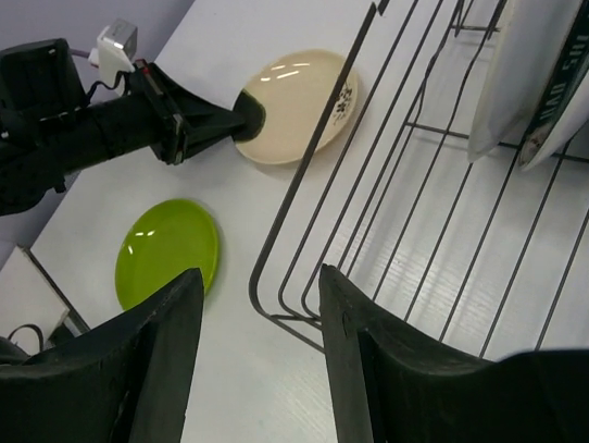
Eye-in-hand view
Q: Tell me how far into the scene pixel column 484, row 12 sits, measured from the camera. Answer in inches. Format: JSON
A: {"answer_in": 16.9}
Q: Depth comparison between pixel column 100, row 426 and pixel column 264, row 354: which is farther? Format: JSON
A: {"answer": "pixel column 264, row 354"}
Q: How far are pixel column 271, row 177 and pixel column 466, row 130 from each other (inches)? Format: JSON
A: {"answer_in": 8.0}
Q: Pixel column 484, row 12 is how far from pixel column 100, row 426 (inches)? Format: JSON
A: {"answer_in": 19.2}
